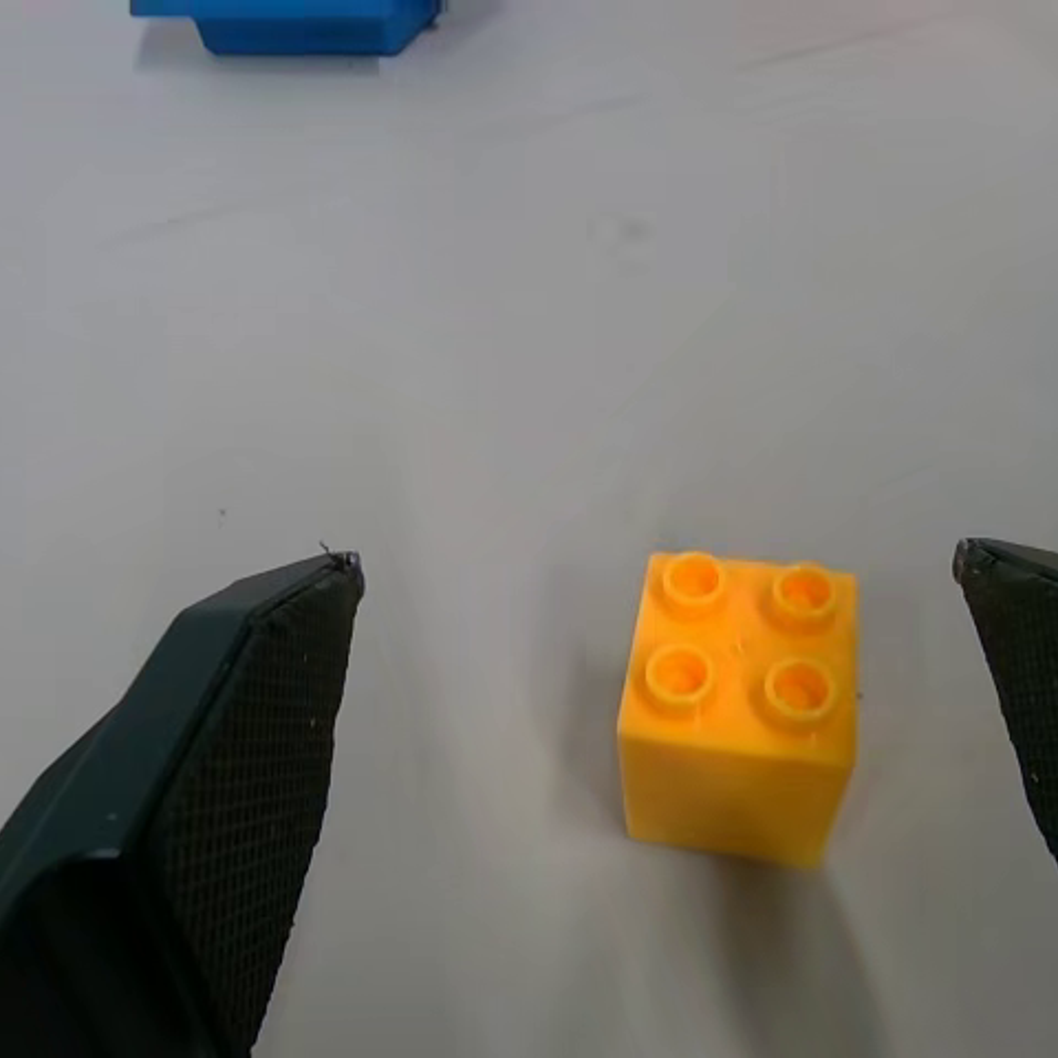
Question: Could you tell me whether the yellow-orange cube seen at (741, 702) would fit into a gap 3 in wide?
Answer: yes

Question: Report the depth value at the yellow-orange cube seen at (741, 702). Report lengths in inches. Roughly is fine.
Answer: 5 in

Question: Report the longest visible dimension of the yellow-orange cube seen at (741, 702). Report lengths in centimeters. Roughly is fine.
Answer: 5 cm

